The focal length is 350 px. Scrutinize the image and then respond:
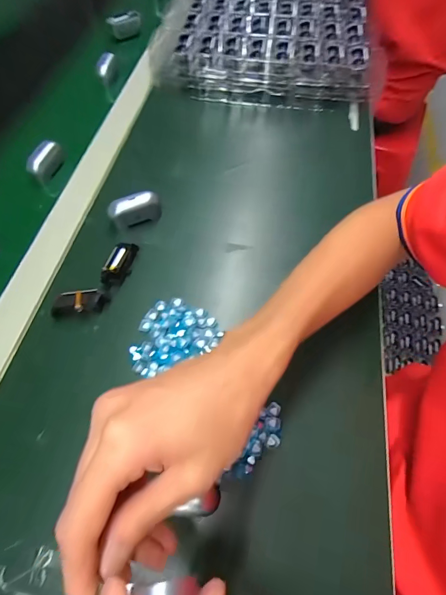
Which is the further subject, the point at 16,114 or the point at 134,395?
the point at 16,114

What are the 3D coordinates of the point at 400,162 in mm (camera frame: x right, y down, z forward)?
(484, -367, 940)

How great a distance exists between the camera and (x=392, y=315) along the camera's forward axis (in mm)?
986

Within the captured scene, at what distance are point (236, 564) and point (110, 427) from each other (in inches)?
8.00

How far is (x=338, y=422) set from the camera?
14.34 inches

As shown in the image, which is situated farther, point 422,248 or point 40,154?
point 40,154

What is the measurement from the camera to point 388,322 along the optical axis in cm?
97.9

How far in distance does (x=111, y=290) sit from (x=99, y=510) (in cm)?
24.7

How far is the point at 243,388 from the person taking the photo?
18.7 cm

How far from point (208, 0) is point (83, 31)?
828 millimetres

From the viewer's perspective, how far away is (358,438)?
0.351m

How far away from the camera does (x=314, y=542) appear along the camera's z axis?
291 millimetres

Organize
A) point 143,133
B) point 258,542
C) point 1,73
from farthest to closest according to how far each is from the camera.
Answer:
1. point 1,73
2. point 143,133
3. point 258,542

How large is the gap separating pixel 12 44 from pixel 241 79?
41.71 inches

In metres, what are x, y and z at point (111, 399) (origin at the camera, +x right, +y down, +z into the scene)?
(-0.055, 0.050, 0.171)

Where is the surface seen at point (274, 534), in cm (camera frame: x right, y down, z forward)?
(4.5, 20.4, 29.8)

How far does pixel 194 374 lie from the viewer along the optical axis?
184 millimetres

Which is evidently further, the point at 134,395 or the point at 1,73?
the point at 1,73

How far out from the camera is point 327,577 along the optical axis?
0.267m

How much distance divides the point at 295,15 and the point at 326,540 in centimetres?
73.1

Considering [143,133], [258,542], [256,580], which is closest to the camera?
[256,580]

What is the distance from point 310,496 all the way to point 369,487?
5.5 cm

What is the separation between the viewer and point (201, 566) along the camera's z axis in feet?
0.888
